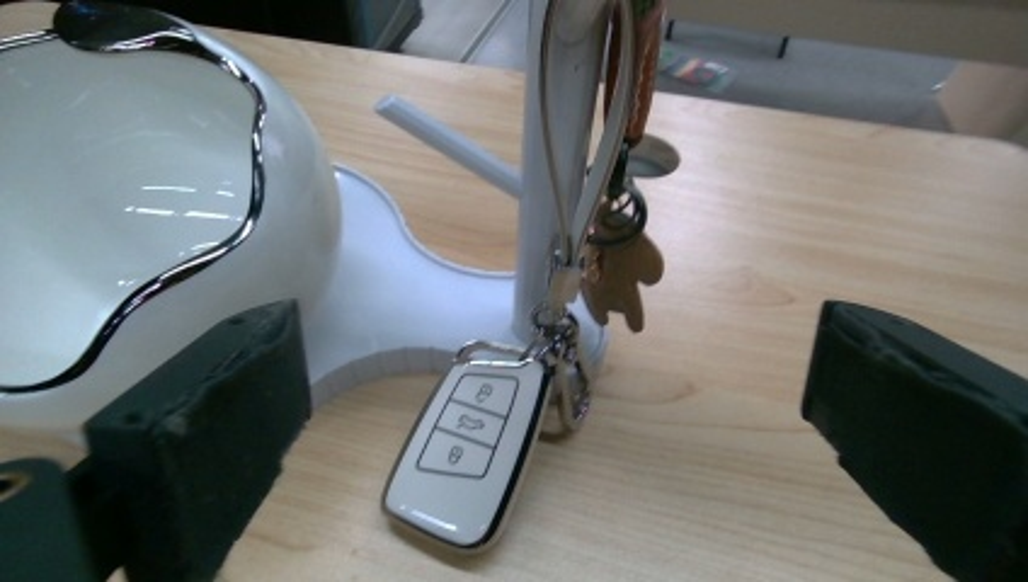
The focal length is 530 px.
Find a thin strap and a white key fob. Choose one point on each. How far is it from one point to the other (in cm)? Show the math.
Thin strap: at (604, 163), depth ≈ 14.5 cm
White key fob: at (469, 447), depth ≈ 16.8 cm
Gap across the image ≈ 9.4 cm
Depth gap = 16.8 − 14.5 = 2.3 cm
Distance = √(gap across the image² + depth gap²) = √(9.4² + 2.3²) = 9.7 cm
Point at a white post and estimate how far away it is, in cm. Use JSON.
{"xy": [541, 183], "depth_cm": 15.6}
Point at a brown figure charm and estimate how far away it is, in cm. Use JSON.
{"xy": [624, 275], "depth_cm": 17.7}
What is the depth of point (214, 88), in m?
0.170
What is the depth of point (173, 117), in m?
0.193
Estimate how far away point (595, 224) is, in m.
0.166
